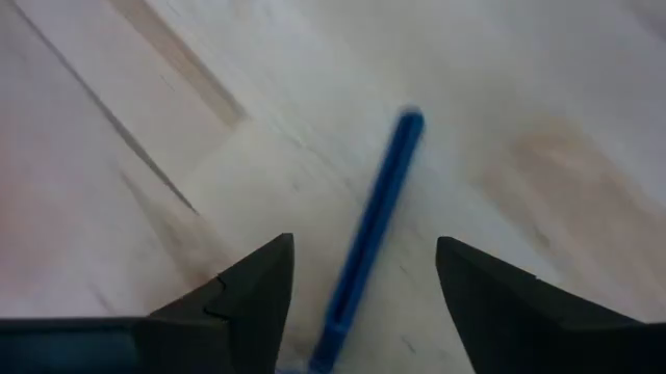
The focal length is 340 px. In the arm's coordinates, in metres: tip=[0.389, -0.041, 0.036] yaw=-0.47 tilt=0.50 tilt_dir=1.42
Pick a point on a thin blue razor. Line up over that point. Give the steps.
Thin blue razor: pixel (370, 229)
Where the gripper would land: (371, 246)
Error right in the image ≈ 0.000 m
Error up in the image ≈ 0.007 m
Image right, in the arm's axes = (cos(yaw), sin(yaw)) = (cos(-0.47), sin(-0.47)) = (0.892, -0.453)
Image up, in the arm's axes = (-sin(yaw), cos(yaw)) = (0.453, 0.892)
Move = error right · image right + error up · image up = 0.000 · (0.892, -0.453) + 0.007 · (0.453, 0.892) = (0.003, 0.006) m
New position = tip + move = (0.389, -0.041) + (0.003, 0.006) = (0.392, -0.035) m
Distance to move = √(0.003² + 0.006²) = 0.007 m
Lined up to begin with (within 0.02 m)? 0.007 < 0.02, so yes
